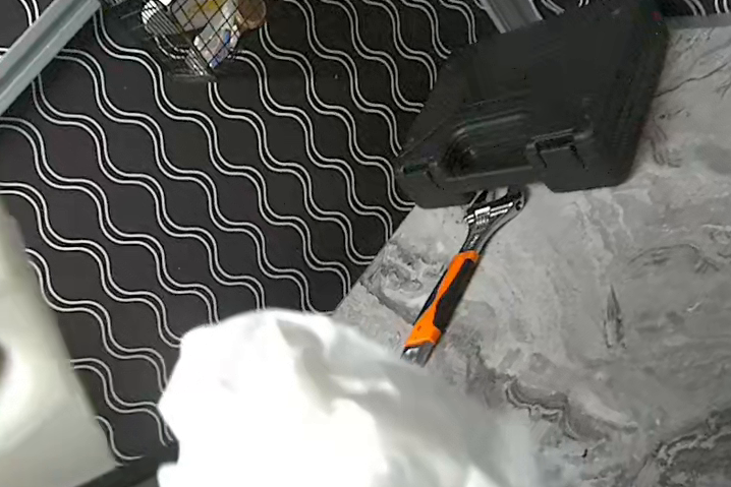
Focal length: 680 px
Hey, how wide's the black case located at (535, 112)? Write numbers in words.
Twenty-four centimetres
